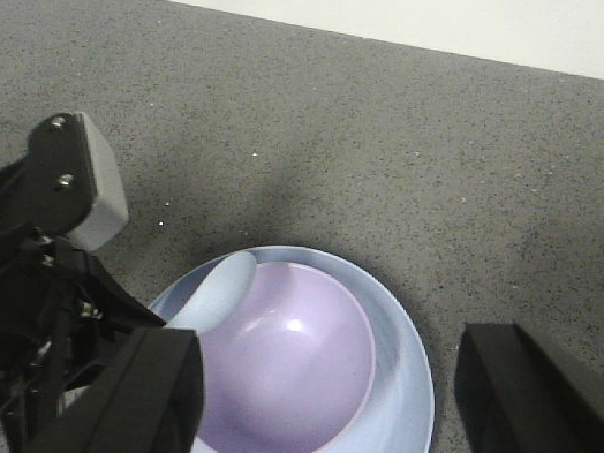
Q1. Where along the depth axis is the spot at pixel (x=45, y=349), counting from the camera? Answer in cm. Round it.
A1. 25

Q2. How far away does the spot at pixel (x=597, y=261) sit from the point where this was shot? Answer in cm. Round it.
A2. 45

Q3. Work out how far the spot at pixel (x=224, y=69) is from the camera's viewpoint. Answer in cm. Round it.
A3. 61

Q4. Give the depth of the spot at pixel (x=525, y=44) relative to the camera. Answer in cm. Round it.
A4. 55

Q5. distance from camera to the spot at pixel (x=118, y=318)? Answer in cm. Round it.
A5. 29

